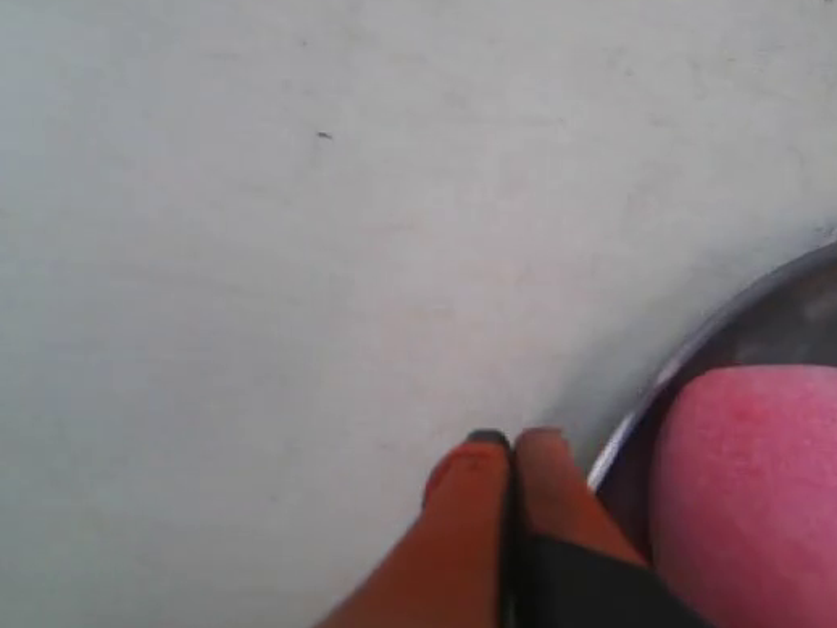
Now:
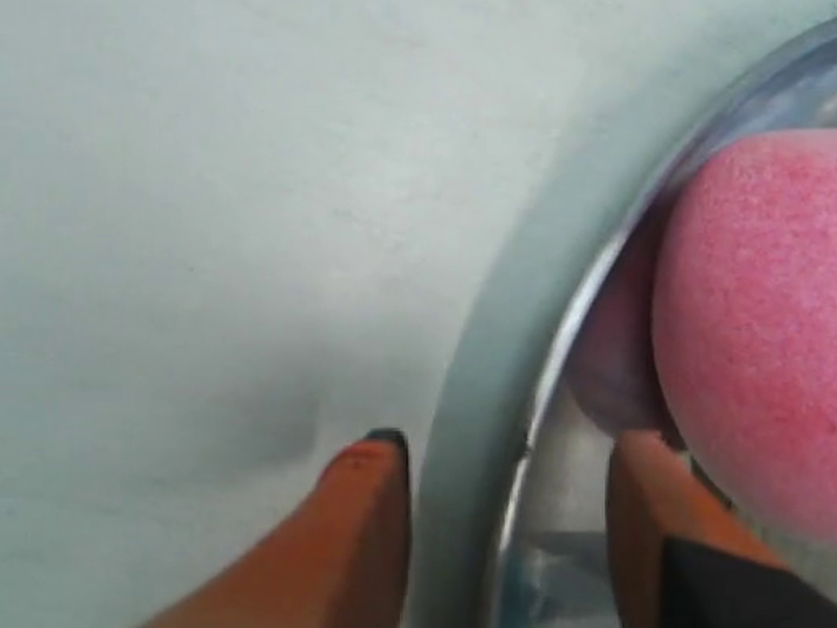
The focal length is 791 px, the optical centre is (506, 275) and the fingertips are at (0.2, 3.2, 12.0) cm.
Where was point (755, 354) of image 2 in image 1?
[708, 568]
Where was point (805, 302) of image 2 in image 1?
[744, 530]
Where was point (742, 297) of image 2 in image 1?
[699, 520]
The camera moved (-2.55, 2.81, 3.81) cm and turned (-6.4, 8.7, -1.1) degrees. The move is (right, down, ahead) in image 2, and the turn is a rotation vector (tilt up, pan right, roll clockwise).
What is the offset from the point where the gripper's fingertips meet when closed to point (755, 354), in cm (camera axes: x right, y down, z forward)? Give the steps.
Match in image 1: (708, 568)
Lens distortion: small
With the camera's turn undone = (708, 568) rotated by (6.4, -8.7, 1.1) degrees = (575, 467)
Shift in x = 575 - 755 = -180 px
Pixels from centre = 575 - 506 = 69 px
Depth = (focal length * move right - pixels from centre * move ahead) / shift = (791 * (-2.55) - 69 * 3.81) / (-180) = (-2017.05 - 262.89) / (-180) = -2279.94 / (-180) = 12.7 cm
Right of the camera = (x - centre x) * depth / focal length = (755 - 506) * 12.7 / 791 = 4.0 cm
Down from the camera = (y - centre y) * depth / focal length = (354 - 275) * 12.7 / 791 = 1.3 cm
From the fingertips = (right, down, depth) - fingertips = (4.0, 1.3, 12.7) - (0.2, 3.2, 12.0) = (3.8, -1.9, 0.7) cm
Between the fingers? maybe
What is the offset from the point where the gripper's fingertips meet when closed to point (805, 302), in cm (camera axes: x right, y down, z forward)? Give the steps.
Match in image 1: (744, 530)
Lens distortion: small
With the camera's turn undone = (744, 530) rotated by (6.4, -8.7, 1.1) degrees = (609, 432)
Shift in x = 609 - 805 = -196 px
Pixels from centre = 609 - 506 = 103 px
Depth = (focal length * move right - pixels from centre * move ahead) / shift = (791 * (-2.55) - 103 * 3.81) / (-196) = (-2017.05 - 392.43) / (-196) = -2409.48 / (-196) = 12.3 cm
Right of the camera = (x - centre x) * depth / focal length = (805 - 506) * 12.3 / 791 = 4.6 cm
Down from the camera = (y - centre y) * depth / focal length = (302 - 275) * 12.3 / 791 = 0.4 cm
From the fingertips = (right, down, depth) - fingertips = (4.6, 0.4, 12.3) - (0.2, 3.2, 12.0) = (4.4, -2.8, 0.3) cm
Between the fingers? no
